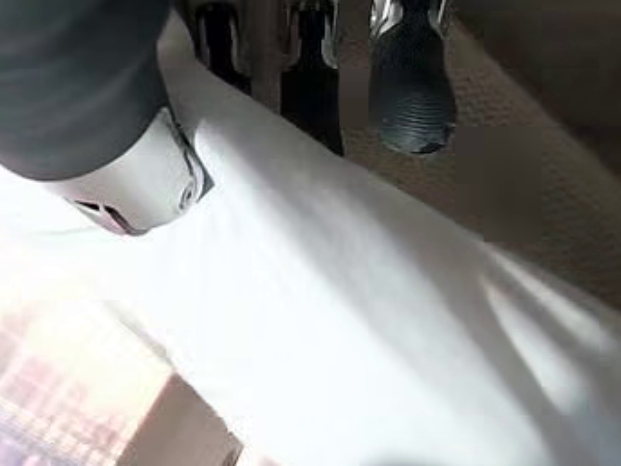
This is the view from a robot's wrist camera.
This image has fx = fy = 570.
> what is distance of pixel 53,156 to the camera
7.3 centimetres
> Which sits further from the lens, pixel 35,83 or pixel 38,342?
pixel 38,342
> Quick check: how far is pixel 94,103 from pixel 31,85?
0.9 centimetres
